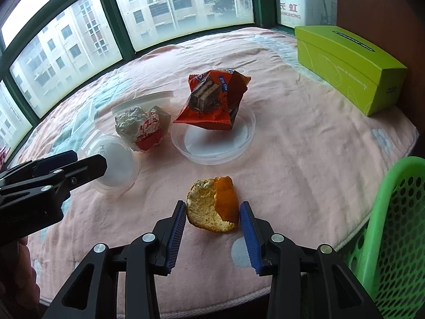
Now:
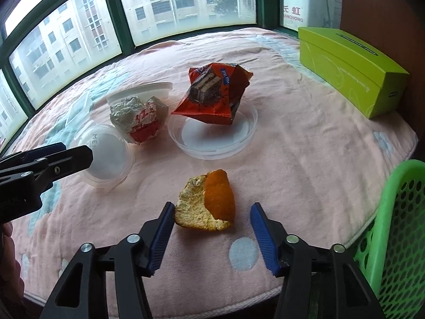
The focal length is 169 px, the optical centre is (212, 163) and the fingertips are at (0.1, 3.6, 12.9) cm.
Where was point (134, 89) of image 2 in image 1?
[137, 99]
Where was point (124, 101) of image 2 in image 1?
[128, 112]
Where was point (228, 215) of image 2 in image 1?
[234, 218]
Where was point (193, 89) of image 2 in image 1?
[193, 97]
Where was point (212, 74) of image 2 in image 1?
[210, 82]
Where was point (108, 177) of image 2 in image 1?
[116, 184]
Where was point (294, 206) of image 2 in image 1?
[292, 207]
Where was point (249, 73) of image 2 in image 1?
[247, 78]
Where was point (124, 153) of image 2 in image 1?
[131, 161]
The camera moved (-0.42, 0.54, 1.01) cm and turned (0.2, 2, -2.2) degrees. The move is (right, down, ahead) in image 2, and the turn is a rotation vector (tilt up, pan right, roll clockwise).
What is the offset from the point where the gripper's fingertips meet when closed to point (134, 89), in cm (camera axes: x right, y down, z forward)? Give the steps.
Match in image 1: (137, 99)
Lens distortion: too large to triangulate
Depth by eye ≈ 16.0 cm
Right of the camera ≈ -8.7 cm
Down from the camera ≈ -8.2 cm
From the fingertips = (right, down, depth) - fingertips = (-8.7, -8.2, 16.0) - (0.1, 3.6, 12.9) = (-8.8, -11.8, 3.1) cm
Between the fingers? no
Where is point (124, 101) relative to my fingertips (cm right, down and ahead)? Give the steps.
Match in image 1: (128, 112)
Lens distortion: too large to triangulate
Depth by eye ≈ 15.1 cm
Right of the camera ≈ -9.3 cm
Down from the camera ≈ -6.5 cm
From the fingertips = (right, down, depth) - fingertips = (-9.3, -6.5, 15.1) - (0.1, 3.6, 12.9) = (-9.4, -10.1, 2.2) cm
Between the fingers? no
